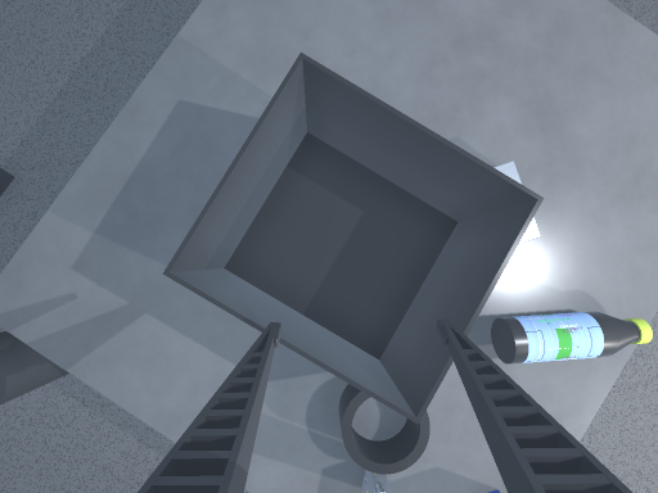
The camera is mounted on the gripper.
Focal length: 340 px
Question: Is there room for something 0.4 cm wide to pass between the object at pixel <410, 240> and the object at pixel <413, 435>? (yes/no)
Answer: Yes.

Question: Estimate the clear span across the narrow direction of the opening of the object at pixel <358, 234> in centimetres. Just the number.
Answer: 20.0

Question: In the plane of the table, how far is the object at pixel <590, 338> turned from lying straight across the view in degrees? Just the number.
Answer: 3

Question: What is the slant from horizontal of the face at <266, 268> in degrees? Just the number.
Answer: 0

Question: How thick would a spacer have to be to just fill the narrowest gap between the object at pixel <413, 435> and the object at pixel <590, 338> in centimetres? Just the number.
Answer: 11.0

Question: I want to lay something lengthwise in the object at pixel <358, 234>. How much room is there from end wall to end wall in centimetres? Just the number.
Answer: 22.2

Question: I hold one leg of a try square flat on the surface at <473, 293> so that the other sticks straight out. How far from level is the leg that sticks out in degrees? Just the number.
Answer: 0

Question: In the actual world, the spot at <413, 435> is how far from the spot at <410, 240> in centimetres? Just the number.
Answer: 22.8

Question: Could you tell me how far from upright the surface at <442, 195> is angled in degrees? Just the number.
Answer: 0

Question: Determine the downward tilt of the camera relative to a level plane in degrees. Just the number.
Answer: 87

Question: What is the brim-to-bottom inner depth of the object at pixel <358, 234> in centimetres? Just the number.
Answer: 15.6

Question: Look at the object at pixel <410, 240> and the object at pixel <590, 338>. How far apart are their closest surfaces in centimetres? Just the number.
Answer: 9.0

